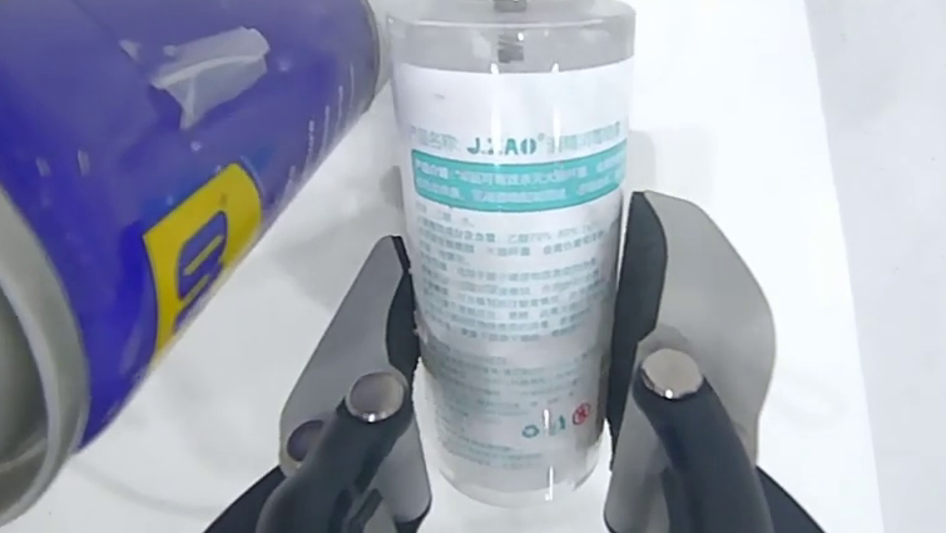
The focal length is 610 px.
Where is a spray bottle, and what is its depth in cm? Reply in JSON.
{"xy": [511, 70], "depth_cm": 8.3}
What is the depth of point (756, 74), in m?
0.121
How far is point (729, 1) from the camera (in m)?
0.114
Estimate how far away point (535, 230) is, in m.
0.094
